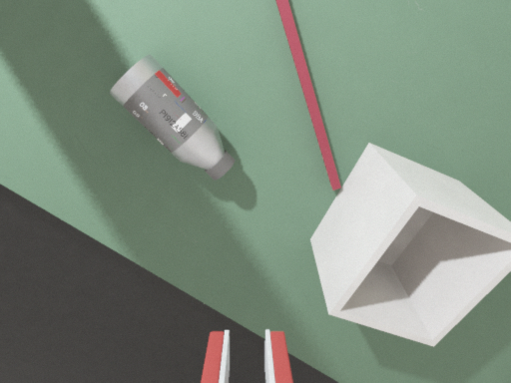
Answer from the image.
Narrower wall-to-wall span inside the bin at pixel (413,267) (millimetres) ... 104
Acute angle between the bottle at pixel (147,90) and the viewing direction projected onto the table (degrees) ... 40
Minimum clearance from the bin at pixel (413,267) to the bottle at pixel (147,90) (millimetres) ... 127
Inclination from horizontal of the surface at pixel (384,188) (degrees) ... 90
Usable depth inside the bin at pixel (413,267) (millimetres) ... 109
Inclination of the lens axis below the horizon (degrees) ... 62
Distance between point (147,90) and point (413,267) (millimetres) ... 342
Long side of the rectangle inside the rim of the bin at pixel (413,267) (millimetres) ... 123
